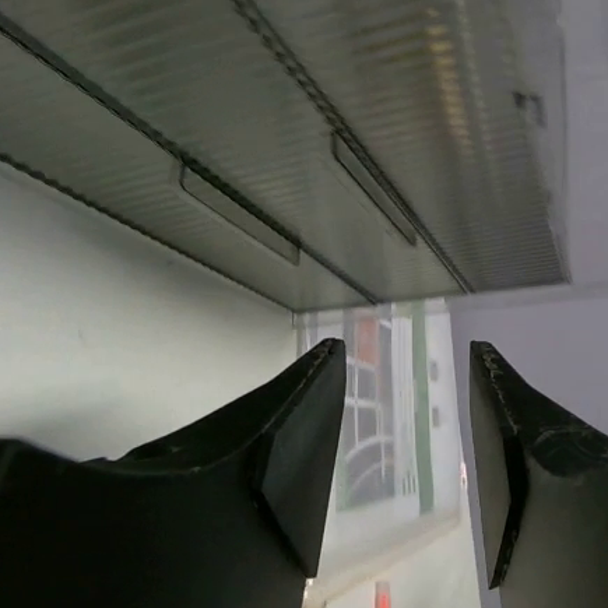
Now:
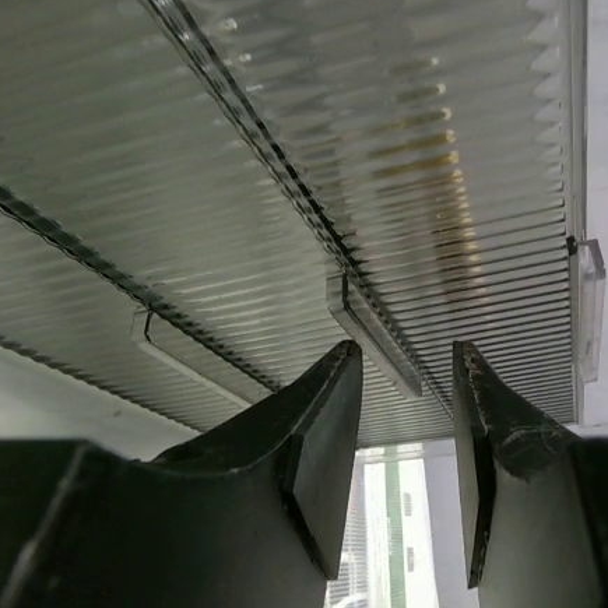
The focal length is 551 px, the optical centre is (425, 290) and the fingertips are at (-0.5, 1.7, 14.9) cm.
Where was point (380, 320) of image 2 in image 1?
[372, 177]
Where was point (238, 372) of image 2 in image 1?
[261, 224]
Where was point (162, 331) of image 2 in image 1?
[196, 185]
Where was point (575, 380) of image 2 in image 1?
[556, 240]
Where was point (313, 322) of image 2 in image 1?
[317, 177]
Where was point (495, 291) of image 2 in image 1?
[471, 153]
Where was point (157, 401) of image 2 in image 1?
[200, 252]
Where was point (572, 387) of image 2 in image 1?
[555, 247]
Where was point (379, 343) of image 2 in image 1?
[374, 196]
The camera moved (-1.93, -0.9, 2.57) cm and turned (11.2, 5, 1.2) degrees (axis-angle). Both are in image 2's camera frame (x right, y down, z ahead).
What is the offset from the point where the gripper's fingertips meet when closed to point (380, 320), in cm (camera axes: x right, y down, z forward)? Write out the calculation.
Same point in image 1: (372, 177)
Lens distortion: small
Without the rotation = (372, 177) rotated by (-11.2, -5, -1.2) degrees = (323, 287)
Parallax in x = 323 - 380 = -57 px
Pixels from centre = 323 - 425 = -102 px
Depth = (focal length × move right - pixels from centre × move ahead) / parallax = (551 × (-1.93) - (-102) × 2.57) / (-57) = (-1063.43 - (-262.14)) / (-57) = -801.29 / (-57) = 14.1 cm
Right of the camera = (x - centre x) × depth / focal length = (380 - 425) × 14.1 / 551 = -1.2 cm
Down from the camera = (y - centre y) × depth / focal length = (320 - 290) × 14.1 / 551 = 0.8 cm
From the fingertips = (right, down, depth) - fingertips = (-1.2, 0.8, 14.1) - (-0.5, 1.7, 14.9) = (-0.7, -0.9, -0.8) cm
If I closed now, would that point be between the fingertips? maybe
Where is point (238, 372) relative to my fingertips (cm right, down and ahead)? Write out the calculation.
Same point in image 1: (261, 224)
Lens distortion: small
Without the rotation = (261, 224) rotated by (-11.2, -5, -1.2) degrees = (207, 336)
Parallax in y = 336 - 372 = -36 px
Pixels from centre = 336 - 290 = 46 px
Depth = (focal length × move down - pixels from centre × move ahead) / parallax = (551 × (-0.9) - 46 × 2.57) / (-36) = (-495.9 - 118.22) / (-36) = -614.12 / (-36) = 17.1 cm
Right of the camera = (x - centre x) × depth / focal length = (238 - 425) × 17.1 / 551 = -5.8 cm
Down from the camera = (y - centre y) × depth / focal length = (372 - 290) × 17.1 / 551 = 2.5 cm
From the fingertips = (right, down, depth) - fingertips = (-5.8, 2.5, 17.1) - (-0.5, 1.7, 14.9) = (-5.3, 0.8, 2.2) cm
If I closed now, would that point be between the fingertips? no
